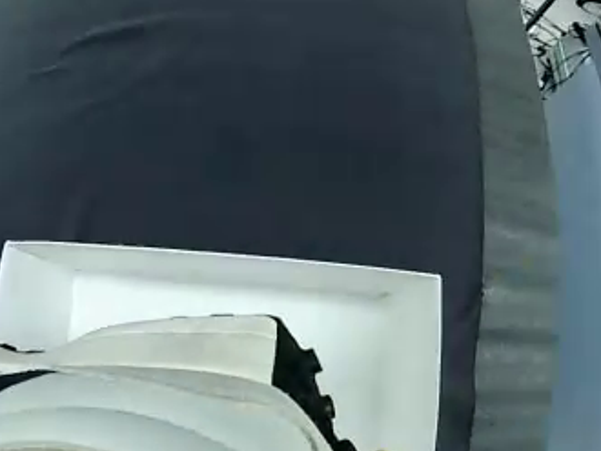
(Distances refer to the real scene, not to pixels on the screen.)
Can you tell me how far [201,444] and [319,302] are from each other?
1.125ft

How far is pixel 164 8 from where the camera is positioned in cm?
52.6

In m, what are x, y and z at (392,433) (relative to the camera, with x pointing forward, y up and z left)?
(0.350, -0.216, -0.094)

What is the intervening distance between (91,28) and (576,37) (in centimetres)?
176.9

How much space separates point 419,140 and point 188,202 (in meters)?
0.294

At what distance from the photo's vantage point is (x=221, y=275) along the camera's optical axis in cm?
36.5

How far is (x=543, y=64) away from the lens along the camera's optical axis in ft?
4.972

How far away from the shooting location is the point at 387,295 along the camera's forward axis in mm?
410

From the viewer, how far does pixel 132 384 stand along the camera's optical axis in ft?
0.264

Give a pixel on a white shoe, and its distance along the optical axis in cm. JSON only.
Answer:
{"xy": [112, 444], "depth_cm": 6.6}

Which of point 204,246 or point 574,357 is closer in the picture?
point 204,246

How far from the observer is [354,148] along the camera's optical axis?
1.521 ft

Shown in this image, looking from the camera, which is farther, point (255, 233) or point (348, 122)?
point (348, 122)

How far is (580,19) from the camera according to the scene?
1.749 meters

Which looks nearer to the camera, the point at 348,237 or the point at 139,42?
the point at 348,237

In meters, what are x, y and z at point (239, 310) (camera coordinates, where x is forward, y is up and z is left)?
(0.401, -0.089, 0.066)

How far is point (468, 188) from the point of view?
45.9cm

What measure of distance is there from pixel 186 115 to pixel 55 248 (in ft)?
0.811
